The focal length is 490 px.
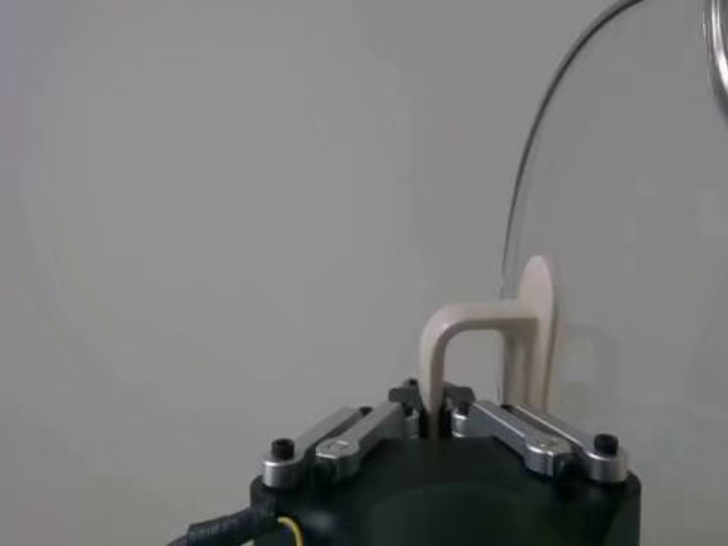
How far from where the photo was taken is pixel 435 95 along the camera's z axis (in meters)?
0.523

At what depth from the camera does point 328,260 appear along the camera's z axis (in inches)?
23.10

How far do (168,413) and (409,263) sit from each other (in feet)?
1.311

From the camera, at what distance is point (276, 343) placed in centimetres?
62.5

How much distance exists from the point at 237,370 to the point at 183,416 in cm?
11.3

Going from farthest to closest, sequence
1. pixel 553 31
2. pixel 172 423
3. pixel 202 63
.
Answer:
pixel 172 423 → pixel 202 63 → pixel 553 31

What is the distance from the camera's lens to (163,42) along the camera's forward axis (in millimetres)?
594

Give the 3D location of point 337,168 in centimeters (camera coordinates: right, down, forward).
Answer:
(-2.9, -12.0, 56.4)

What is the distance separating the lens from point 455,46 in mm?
509

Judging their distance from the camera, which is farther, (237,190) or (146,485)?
(146,485)

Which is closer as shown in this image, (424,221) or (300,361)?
(424,221)

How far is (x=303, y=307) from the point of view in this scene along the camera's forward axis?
0.606 m

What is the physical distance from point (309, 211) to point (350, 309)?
0.126 m

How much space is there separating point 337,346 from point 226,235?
194mm

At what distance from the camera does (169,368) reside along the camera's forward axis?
0.674 m

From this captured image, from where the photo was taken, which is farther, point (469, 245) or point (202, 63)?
point (202, 63)

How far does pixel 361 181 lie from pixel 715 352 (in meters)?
0.434

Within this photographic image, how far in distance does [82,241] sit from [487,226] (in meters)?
0.528

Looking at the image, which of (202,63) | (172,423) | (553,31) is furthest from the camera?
(172,423)

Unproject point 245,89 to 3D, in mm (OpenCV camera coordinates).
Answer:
(-136, -212, 577)

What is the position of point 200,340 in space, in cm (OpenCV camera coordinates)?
(-21.1, 8.8, 65.3)

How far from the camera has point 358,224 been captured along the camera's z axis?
22.41 inches

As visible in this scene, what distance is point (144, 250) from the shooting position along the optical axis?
2.142 ft
